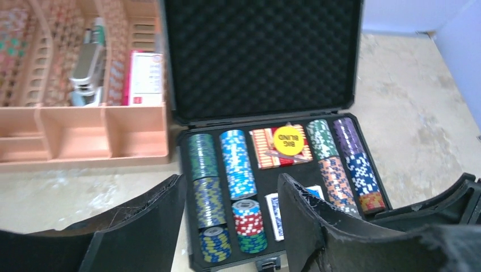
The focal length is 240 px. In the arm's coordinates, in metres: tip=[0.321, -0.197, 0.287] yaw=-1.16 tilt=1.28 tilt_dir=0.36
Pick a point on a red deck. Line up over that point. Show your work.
Red deck: pixel (264, 150)
Going straight down, the gripper lands at: (210, 221)
Gap right in the image ≈ 0.077 m
Gap up in the image ≈ 0.110 m
Image right, in the arm's axes = (cos(yaw), sin(yaw)) = (cos(-1.16), sin(-1.16)) = (0.399, -0.917)
Image up, in the arm's axes = (-sin(yaw), cos(yaw)) = (0.917, 0.399)
Move = gap right × image right + gap up × image up = 0.077 × (0.399, -0.917) + 0.110 × (0.917, 0.399) = (0.132, -0.027) m
Target = tip + move = (0.321, -0.197) + (0.132, -0.027) = (0.453, -0.224) m
Distance to move = √(0.132² + (-0.027)²) = 0.135 m
Lined up already (within 0.02 m)? 0.135 ≥ 0.02, so no
